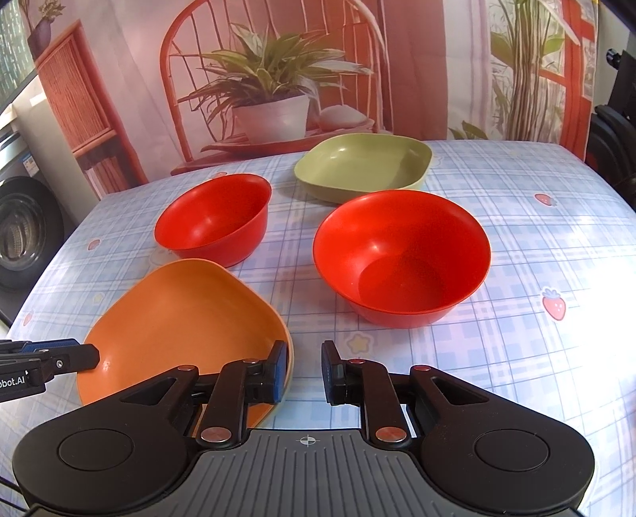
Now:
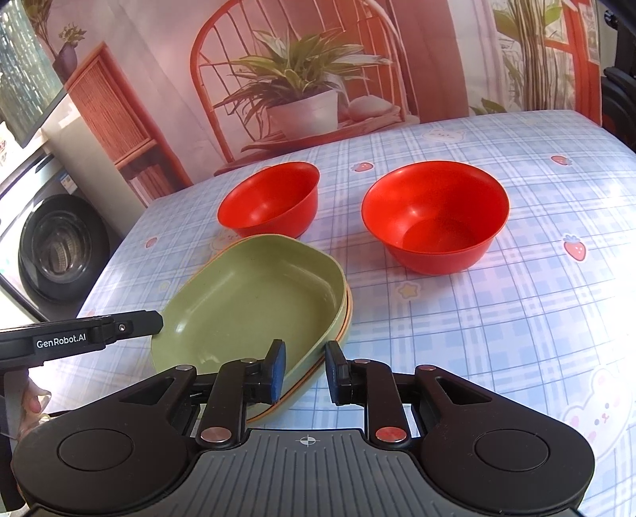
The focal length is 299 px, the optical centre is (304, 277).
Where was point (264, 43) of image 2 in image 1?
[240, 38]
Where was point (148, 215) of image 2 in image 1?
[97, 211]
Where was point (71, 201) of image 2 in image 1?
[31, 184]
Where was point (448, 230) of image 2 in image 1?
[412, 273]
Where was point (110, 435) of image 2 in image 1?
on the gripper
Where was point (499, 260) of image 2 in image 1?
[468, 315]
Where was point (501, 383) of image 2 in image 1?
hidden
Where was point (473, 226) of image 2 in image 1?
[442, 271]
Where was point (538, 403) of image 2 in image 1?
hidden
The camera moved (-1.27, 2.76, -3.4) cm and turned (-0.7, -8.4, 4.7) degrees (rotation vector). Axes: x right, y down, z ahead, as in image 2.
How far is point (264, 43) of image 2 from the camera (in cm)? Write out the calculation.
In image 1: (240, 38)
Lens distortion: too large to triangulate
Estimated depth ≈ 41.4 cm
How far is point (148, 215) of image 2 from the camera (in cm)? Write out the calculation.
In image 1: (97, 211)
Lens distortion: too large to triangulate
Estimated depth ≈ 55.7 cm
